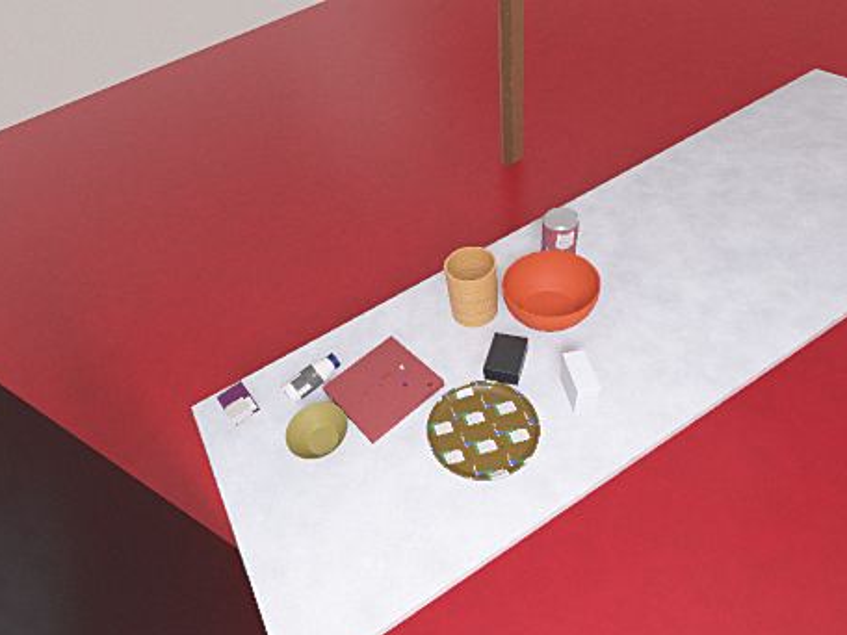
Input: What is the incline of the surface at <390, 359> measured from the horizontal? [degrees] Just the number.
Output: 1
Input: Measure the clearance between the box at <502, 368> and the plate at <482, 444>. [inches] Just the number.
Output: 0.4
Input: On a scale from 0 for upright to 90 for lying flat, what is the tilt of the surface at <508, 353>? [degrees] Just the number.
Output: 90
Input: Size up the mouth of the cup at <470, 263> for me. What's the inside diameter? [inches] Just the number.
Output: 3.3
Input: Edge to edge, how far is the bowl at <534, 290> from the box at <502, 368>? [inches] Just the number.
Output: 0.8
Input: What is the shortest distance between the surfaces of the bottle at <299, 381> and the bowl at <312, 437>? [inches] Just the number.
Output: 1.5
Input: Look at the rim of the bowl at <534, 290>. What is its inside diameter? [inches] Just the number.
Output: 6.5
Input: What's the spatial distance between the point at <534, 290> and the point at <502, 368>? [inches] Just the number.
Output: 8.5
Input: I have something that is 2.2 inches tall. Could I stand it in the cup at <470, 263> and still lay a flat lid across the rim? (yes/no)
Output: Yes
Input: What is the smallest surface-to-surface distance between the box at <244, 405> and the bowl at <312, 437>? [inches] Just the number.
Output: 3.9
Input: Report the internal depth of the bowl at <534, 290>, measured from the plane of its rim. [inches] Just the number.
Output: 2.9
